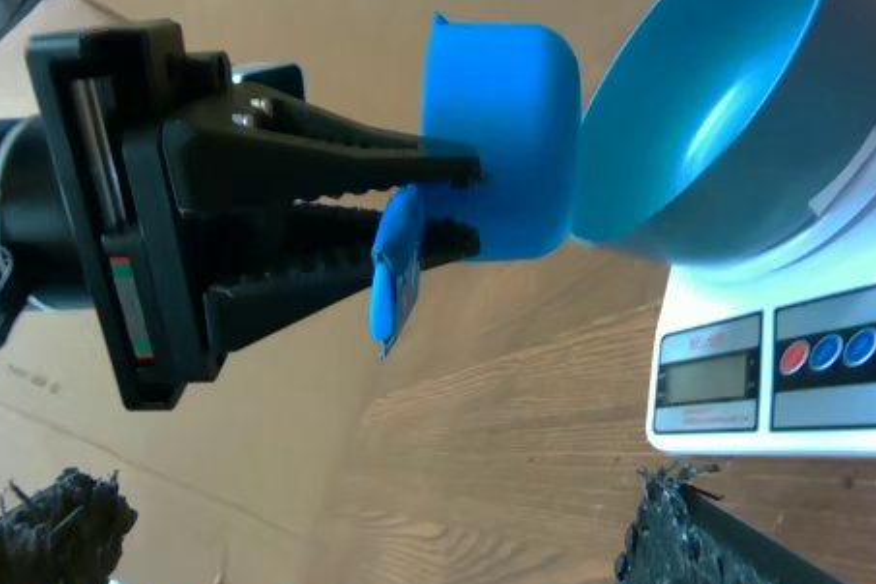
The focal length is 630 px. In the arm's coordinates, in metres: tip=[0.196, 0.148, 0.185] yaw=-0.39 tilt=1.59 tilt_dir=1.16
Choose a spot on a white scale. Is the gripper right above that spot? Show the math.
White scale: at (822, 345)
Going straight down, the gripper lands: below the image
Gap right in the image ≈ 0.036 m
Gap up in the image ≈ 0.148 m
Image right, in the arm's axes = (cos(yaw), sin(yaw)) = (cos(-0.39), sin(-0.39)) = (0.925, -0.380)
Image up, in the arm's axes = (-sin(yaw), cos(yaw)) = (0.380, 0.925)
Move = gap right × image right + gap up × image up = 0.036 × (0.925, -0.380) + 0.148 × (0.380, 0.925) = (0.090, 0.123) m
Target = tip + move = (0.196, 0.148) + (0.090, 0.123) = (0.286, 0.271) m
Distance to move = √(0.090² + 0.123²) = 0.152 m
Lined up (within 0.02 m)? 0.152 ≥ 0.02, so no
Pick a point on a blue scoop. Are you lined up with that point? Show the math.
Blue scoop: at (499, 107)
Going straight down, the gripper lands: below the image
Gap right in the image ≈ 0.054 m
Gap up in the image ≈ 0.112 m
Image right, in the arm's axes = (cos(yaw), sin(yaw)) = (cos(-0.39), sin(-0.39)) = (0.925, -0.380)
Image up, in the arm's axes = (-sin(yaw), cos(yaw)) = (0.380, 0.925)
Move = gap right × image right + gap up × image up = 0.054 × (0.925, -0.380) + 0.112 × (0.380, 0.925) = (0.093, 0.083) m
Target = tip + move = (0.196, 0.148) + (0.093, 0.083) = (0.289, 0.231) m
Distance to move = √(0.093² + 0.083²) = 0.125 m
Lined up (within 0.02 m)? 0.125 ≥ 0.02, so no
